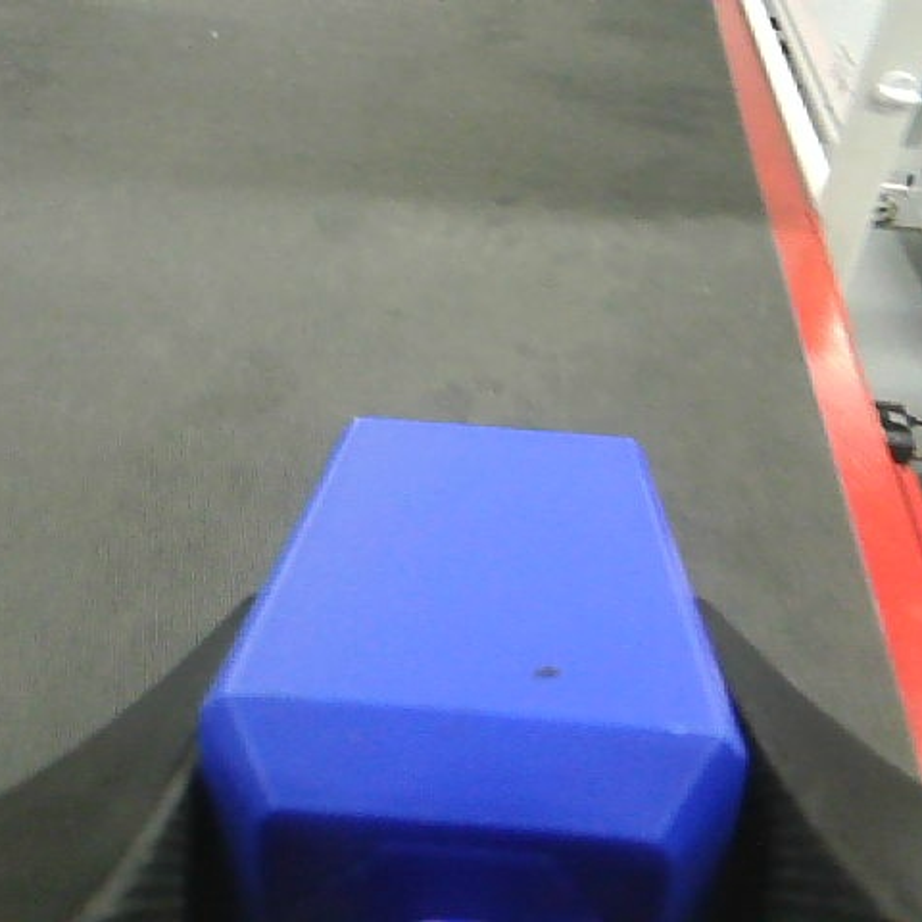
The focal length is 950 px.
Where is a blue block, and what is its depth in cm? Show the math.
Position in the image: (469, 711)
Edge pixels: (223, 670), (717, 670)
Apparent size = 717 − 223 = 494 px
Real size ≈ 4.7 cm
Depth = focal length × real size / apparent size = 950 × 4.7 / 494 = 9.0 cm
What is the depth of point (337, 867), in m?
0.082
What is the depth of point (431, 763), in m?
0.083
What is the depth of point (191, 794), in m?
0.081
